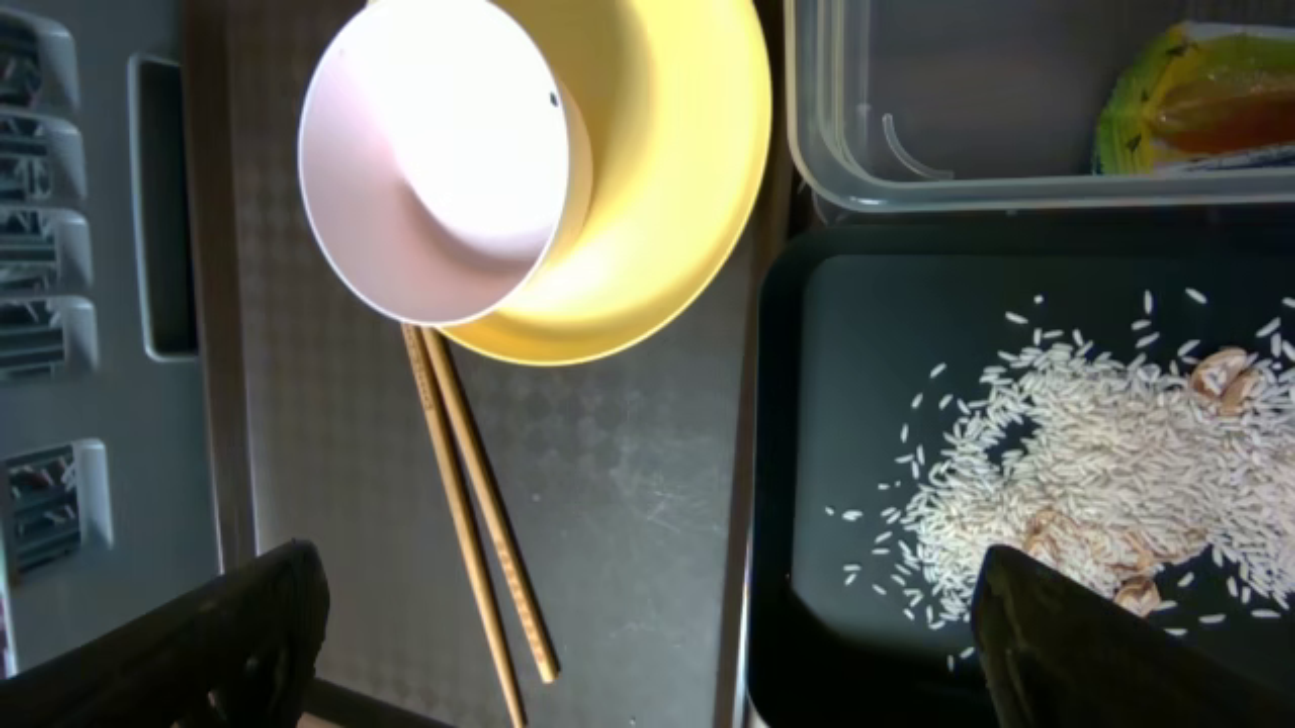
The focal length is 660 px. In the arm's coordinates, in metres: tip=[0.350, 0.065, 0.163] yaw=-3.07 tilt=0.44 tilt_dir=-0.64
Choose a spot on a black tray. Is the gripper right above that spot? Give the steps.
Black tray: pixel (887, 296)
Going straight down, the gripper lands at: (789, 393)
Gap right in the picture ≈ 0.033 m
Gap up in the picture ≈ 0.038 m
Picture right, in the arm's axes = (cos(yaw), sin(yaw)) = (cos(-3.07), sin(-3.07)) = (-0.997, -0.072)
Picture up, in the arm's axes = (-sin(yaw), cos(yaw)) = (0.072, -0.997)
Move = gap right × picture right + gap up × picture up = 0.033 × (-0.997, -0.072) + 0.038 × (0.072, -0.997) = (-0.030, -0.040) m
Target = tip + move = (0.350, 0.065) + (-0.030, -0.040) = (0.320, 0.025) m
Distance to move = √((-0.030)² + (-0.040)²) = 0.050 m
Lined up (within 0.02 m)? 0.050 ≥ 0.02, so no
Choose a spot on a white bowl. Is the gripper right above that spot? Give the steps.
White bowl: pixel (442, 138)
Going straight down, the gripper lands at: (789, 393)
Gap right in the picture ≈ -0.152 m
Gap up in the picture ≈ 0.102 m
Picture right, in the arm's axes = (cos(yaw), sin(yaw)) = (cos(-3.07), sin(-3.07)) = (-0.997, -0.072)
Picture up, in the arm's axes = (-sin(yaw), cos(yaw)) = (0.072, -0.997)
Move = gap right × picture right + gap up × picture up = -0.152 × (-0.997, -0.072) + 0.102 × (0.072, -0.997) = (0.159, -0.091) m
Target = tip + move = (0.350, 0.065) + (0.159, -0.091) = (0.509, -0.026) m
Distance to move = √(0.159² + (-0.091)²) = 0.183 m
Lined up (within 0.02 m)? 0.183 ≥ 0.02, so no
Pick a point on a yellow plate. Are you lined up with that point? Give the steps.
Yellow plate: pixel (658, 61)
Going straight down, the gripper lands at: (789, 393)
Gap right in the picture ≈ -0.054 m
Gap up in the picture ≈ 0.124 m
Picture right, in the arm's axes = (cos(yaw), sin(yaw)) = (cos(-3.07), sin(-3.07)) = (-0.997, -0.072)
Picture up, in the arm's axes = (-sin(yaw), cos(yaw)) = (0.072, -0.997)
Move = gap right × picture right + gap up × picture up = -0.054 × (-0.997, -0.072) + 0.124 × (0.072, -0.997) = (0.063, -0.120) m
Target = tip + move = (0.350, 0.065) + (0.063, -0.120) = (0.413, -0.055) m
Distance to move = √(0.063² + (-0.120)²) = 0.136 m
Lined up (within 0.02 m)? 0.136 ≥ 0.02, so no
